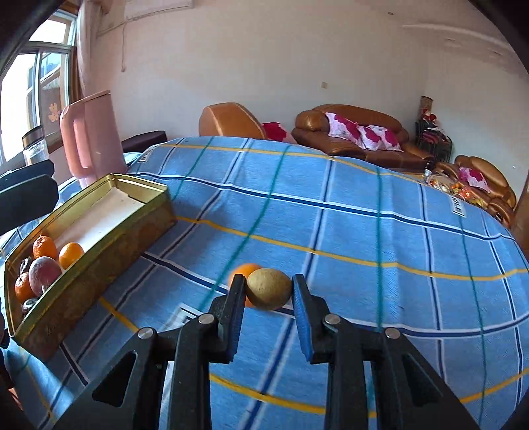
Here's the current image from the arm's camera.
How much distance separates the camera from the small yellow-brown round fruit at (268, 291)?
10.5 cm

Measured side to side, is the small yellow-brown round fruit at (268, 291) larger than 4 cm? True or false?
false

